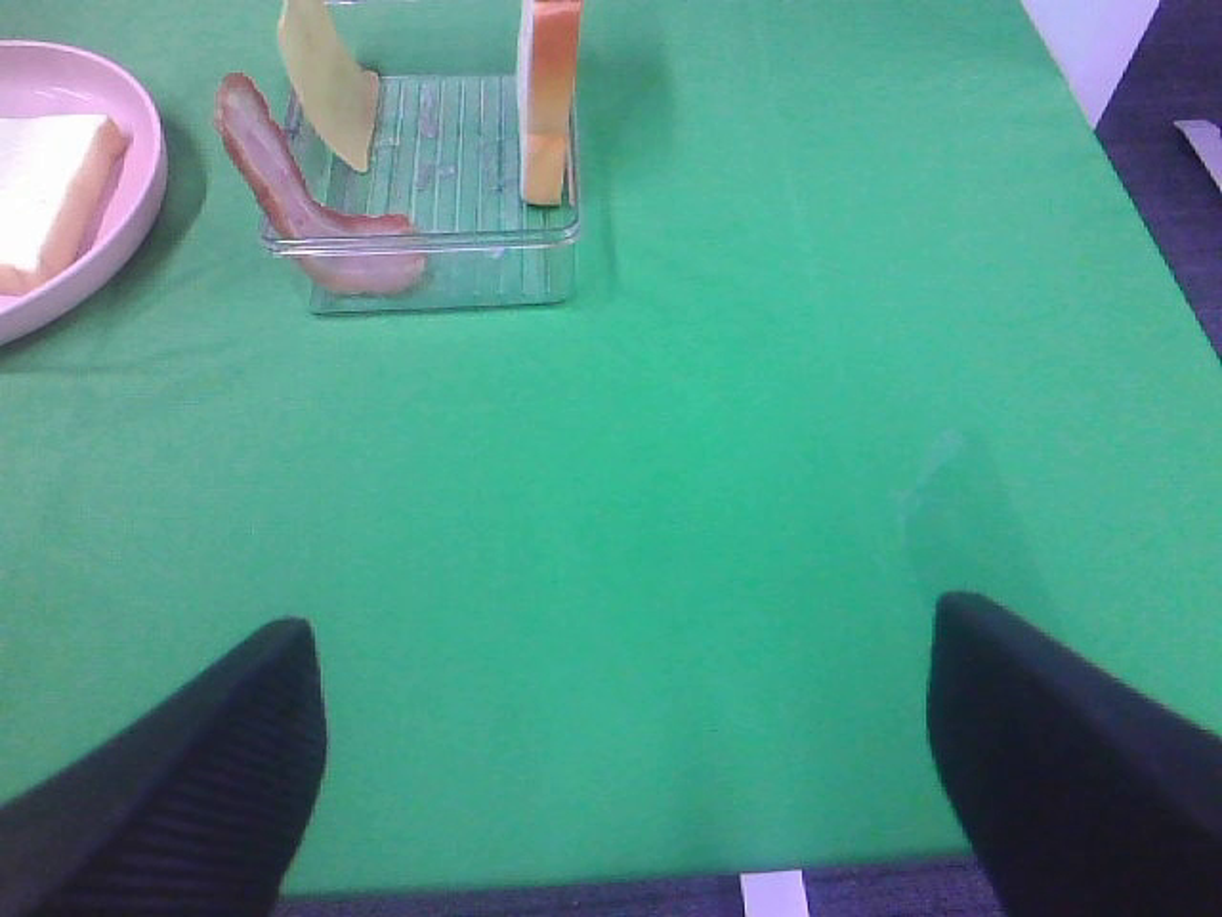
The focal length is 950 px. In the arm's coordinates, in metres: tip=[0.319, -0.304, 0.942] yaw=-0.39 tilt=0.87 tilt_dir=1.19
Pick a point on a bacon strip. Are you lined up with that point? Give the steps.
Bacon strip: pixel (256, 144)
Going straight down, the gripper lands at: (601, 844)
Gap right in the picture: about -0.140 m
Gap up in the picture: about 0.258 m
Picture right, in the arm's axes = (cos(yaw), sin(yaw)) = (cos(-0.39), sin(-0.39)) = (0.925, -0.380)
Picture up, in the arm's axes = (-sin(yaw), cos(yaw)) = (0.380, 0.925)
Move = gap right * picture right + gap up * picture up = -0.140 * (0.925, -0.380) + 0.258 * (0.380, 0.925) = (-0.031, 0.292) m
New position = tip + move = (0.319, -0.304) + (-0.031, 0.292) = (0.288, -0.012) m
Distance to move = sqrt((-0.031)^2 + 0.292^2) = 0.294 m
Lined up (within 0.02 m)? 0.294 >= 0.02, so no
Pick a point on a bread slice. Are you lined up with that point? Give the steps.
Bread slice: pixel (541, 104)
Going straight down, the gripper lands at: (601, 844)
Gap right in the picture: about -0.025 m
Gap up in the picture: about 0.295 m
Picture right, in the arm's axes = (cos(yaw), sin(yaw)) = (cos(-0.39), sin(-0.39)) = (0.925, -0.380)
Picture up, in the arm's axes = (-sin(yaw), cos(yaw)) = (0.380, 0.925)
Move = gap right * picture right + gap up * picture up = -0.025 * (0.925, -0.380) + 0.295 * (0.380, 0.925) = (0.089, 0.282) m
New position = tip + move = (0.319, -0.304) + (0.089, 0.282) = (0.408, -0.022) m
Distance to move = sqrt(0.089^2 + 0.282^2) = 0.296 m
Lined up (within 0.02 m)? 0.296 >= 0.02, so no
